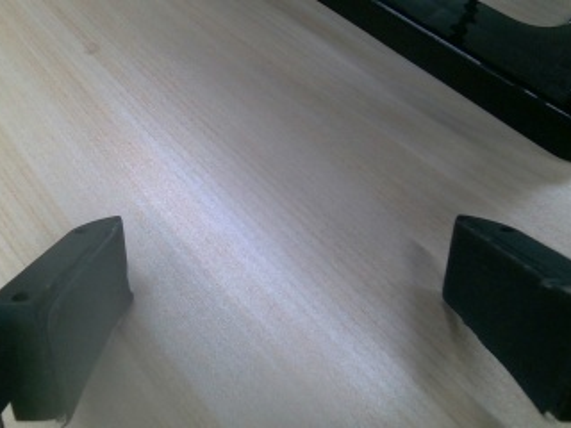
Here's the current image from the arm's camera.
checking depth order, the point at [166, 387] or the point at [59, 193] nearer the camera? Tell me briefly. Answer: the point at [166, 387]
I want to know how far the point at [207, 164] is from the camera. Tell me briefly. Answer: That's 12.0 cm.
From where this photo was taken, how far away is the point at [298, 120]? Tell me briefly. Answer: Depth: 13.0 cm.
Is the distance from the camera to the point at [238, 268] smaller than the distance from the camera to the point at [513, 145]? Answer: yes
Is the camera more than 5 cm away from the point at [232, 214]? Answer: yes
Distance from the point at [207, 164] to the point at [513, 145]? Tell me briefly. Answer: Approximately 9.7 cm.
